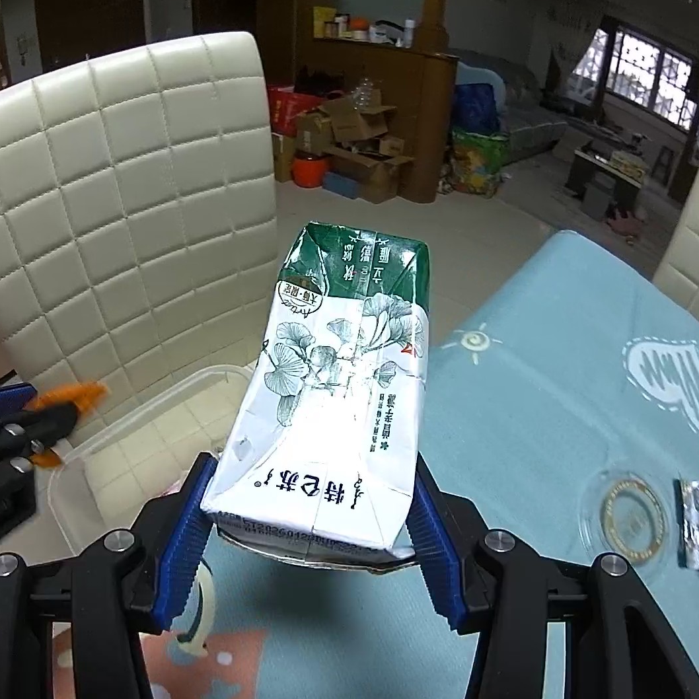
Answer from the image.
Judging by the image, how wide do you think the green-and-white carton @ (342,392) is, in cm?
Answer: around 4.8 cm
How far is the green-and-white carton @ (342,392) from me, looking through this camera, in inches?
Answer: around 4.4 in
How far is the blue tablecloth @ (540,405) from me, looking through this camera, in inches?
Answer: around 10.0 in
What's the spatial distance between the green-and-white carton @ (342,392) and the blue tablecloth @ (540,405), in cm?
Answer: around 21.0 cm
